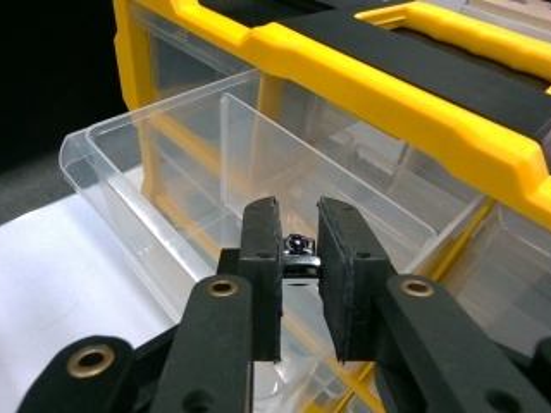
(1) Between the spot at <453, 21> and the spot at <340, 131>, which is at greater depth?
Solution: The spot at <453, 21>.
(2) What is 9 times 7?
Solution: 9 times 7 is 63.
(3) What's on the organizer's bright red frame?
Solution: The frame is yellow, not red.
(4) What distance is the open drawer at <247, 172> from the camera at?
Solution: 19.4 cm.
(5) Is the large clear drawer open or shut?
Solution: The large clear drawer is open.
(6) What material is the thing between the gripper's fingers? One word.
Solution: Metal
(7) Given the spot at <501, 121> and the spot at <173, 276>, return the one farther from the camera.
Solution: The spot at <501, 121>.
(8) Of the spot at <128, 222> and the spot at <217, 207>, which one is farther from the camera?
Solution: The spot at <217, 207>.
